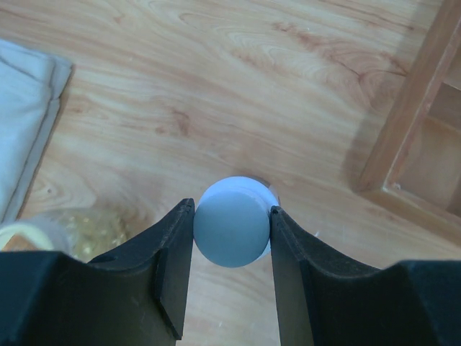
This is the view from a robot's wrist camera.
Is the small white-capped bottle at a distance of less than 3 cm from the tips of the gripper fingers? True or false?
Answer:
true
